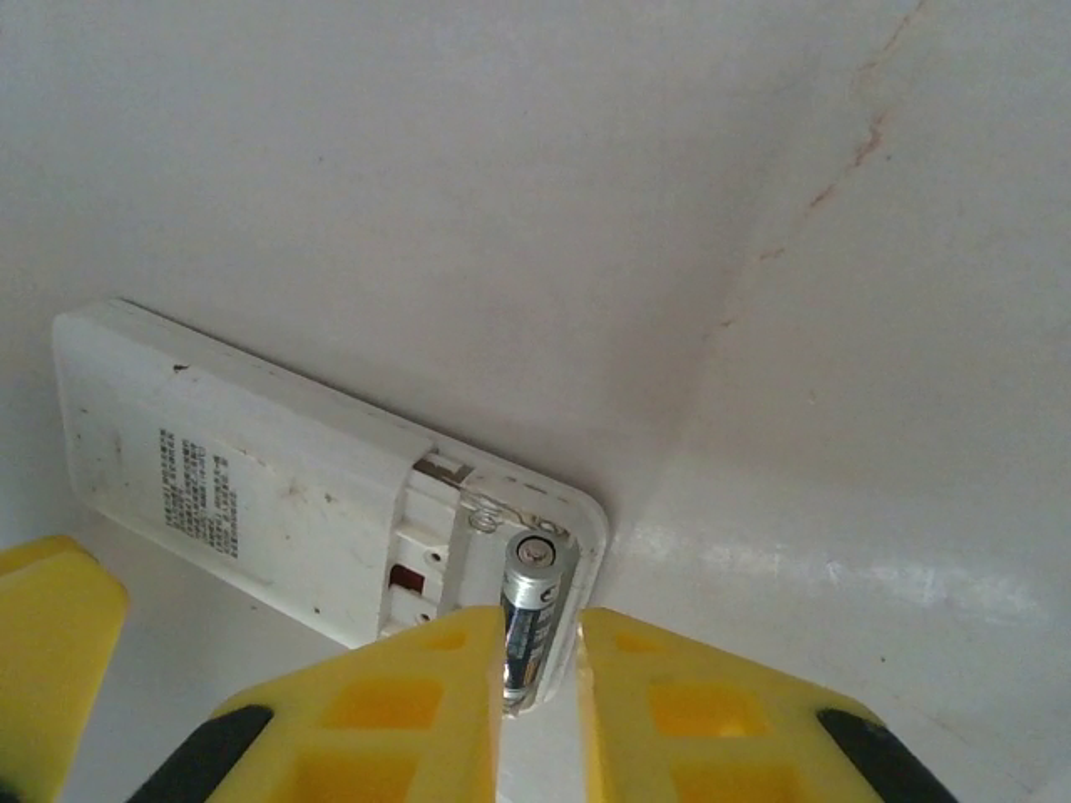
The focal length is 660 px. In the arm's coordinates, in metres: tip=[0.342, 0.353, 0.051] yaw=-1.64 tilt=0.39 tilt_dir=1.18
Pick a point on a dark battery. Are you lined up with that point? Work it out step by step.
Dark battery: pixel (536, 611)
Spot straight below the gripper: (588, 553)
Offset right in the picture: about -0.006 m
Offset up in the picture: about -0.009 m
Picture right, in the arm's axes = (cos(yaw), sin(yaw)) = (cos(-1.64), sin(-1.64)) = (-0.069, -0.998)
Picture up, in the arm's axes = (-sin(yaw), cos(yaw)) = (0.998, -0.069)
Move = offset right * picture right + offset up * picture up = -0.006 * (-0.069, -0.998) + (-0.009) * (0.998, -0.069) = (-0.009, 0.007) m
Goal = tip + move = (0.342, 0.353) + (-0.009, 0.007) = (0.333, 0.360) m
Distance to move = sqrt((-0.009)^2 + 0.007^2) = 0.011 m
Lined up (within 0.02 m)? 0.011 < 0.02, so yes
